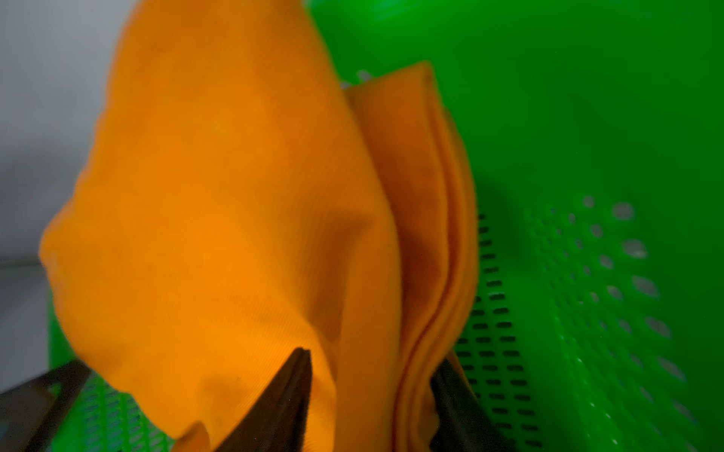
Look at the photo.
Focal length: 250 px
(1) The spot at pixel [173, 235]: more than 0.06 m from the lens or not?
Solution: yes
(2) Say the depth of the spot at pixel [174, 322]. Roughly is fine. Reply in plain English.
Solution: From the viewpoint of this photo, the spot at pixel [174, 322] is 0.14 m away.
(3) Based on this photo, what's the distance between the spot at pixel [103, 313] and the spot at pixel [283, 307]? Roughly is fine. Reply in plain English.
Solution: The vector from the spot at pixel [103, 313] to the spot at pixel [283, 307] has a length of 0.12 m.
(4) How far back from the lens is the spot at pixel [193, 412]? Roughly is fine. Reply in plain English.
Solution: Along the camera's viewing axis, the spot at pixel [193, 412] is 0.16 m out.
(5) Give the depth of the spot at pixel [103, 313] relative to the camera. Roughly is fine. Reply in plain English.
Solution: The spot at pixel [103, 313] sits 0.14 m from the camera.
(6) The spot at pixel [283, 307]: more than 0.2 m from the lens or not?
Solution: no
(7) Estimate the distance from the camera to the spot at pixel [404, 417]. Roughly is fine. Reply in plain English.
Solution: In this image, the depth of the spot at pixel [404, 417] is roughly 0.07 m.
(8) Estimate, in the real 3D scene, the distance from the spot at pixel [193, 412] to the spot at pixel [174, 322]. Roughly is fine. Reply in plain English.
Solution: From the spot at pixel [193, 412] to the spot at pixel [174, 322] it is 0.07 m.
